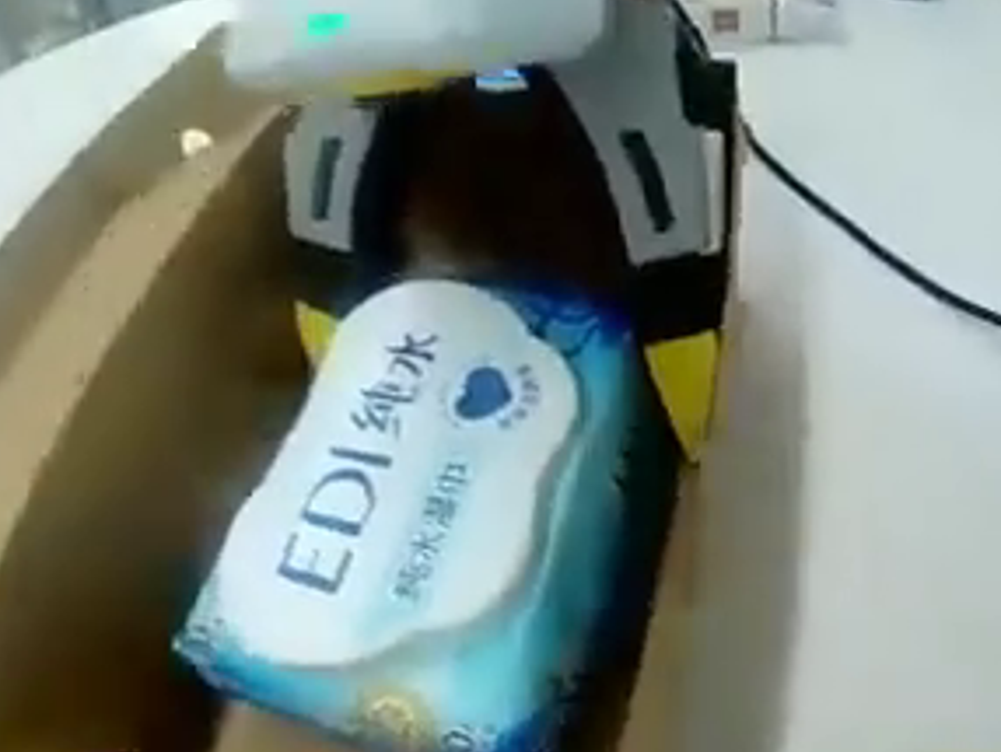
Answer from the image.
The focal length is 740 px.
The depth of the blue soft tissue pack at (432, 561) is 6.1 in.
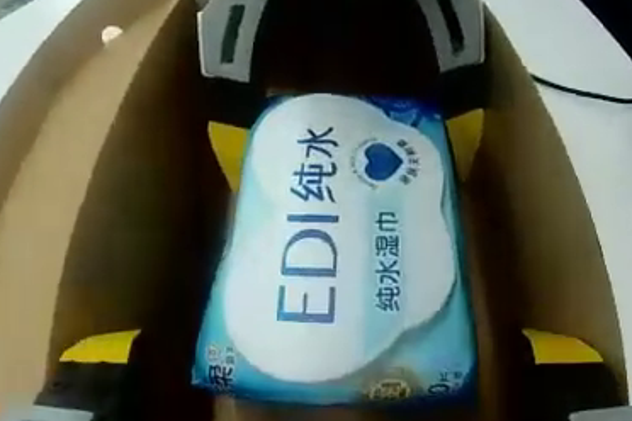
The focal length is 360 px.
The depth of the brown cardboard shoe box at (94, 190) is 4.0 in.
